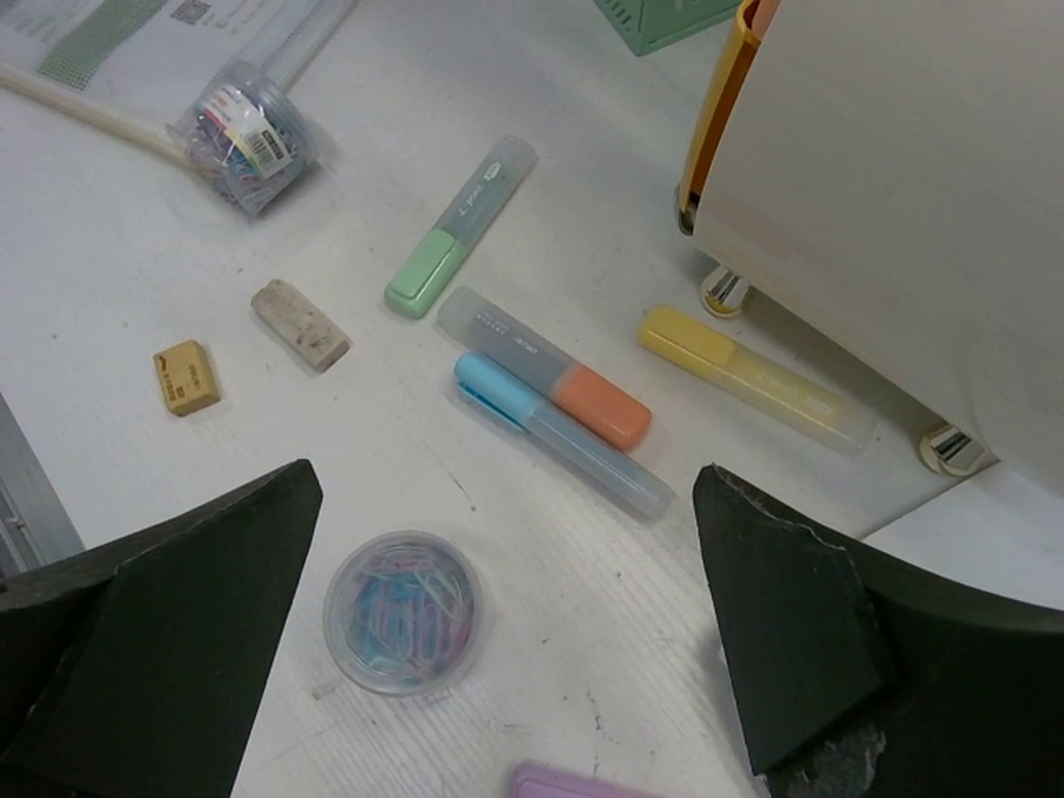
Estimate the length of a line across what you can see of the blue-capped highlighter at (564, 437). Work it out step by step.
Actual span ≈ 11.7 cm
Edge pixels: (458, 362), (664, 508)
Span in pixels = √((664 - 458)² + (508 - 362)²) = 252 px
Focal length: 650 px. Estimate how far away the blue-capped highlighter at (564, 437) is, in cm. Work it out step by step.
Depth = focal length × actual span / span in pixels = 650 × 11.7 / 252 = 30.2 cm
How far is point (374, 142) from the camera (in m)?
0.38
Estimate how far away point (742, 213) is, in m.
0.21
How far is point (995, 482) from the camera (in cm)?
29.6
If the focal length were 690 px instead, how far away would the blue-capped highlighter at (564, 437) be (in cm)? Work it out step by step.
Depth = focal length × actual span / span in pixels = 690 × 11.7 / 252 = 32.0 cm
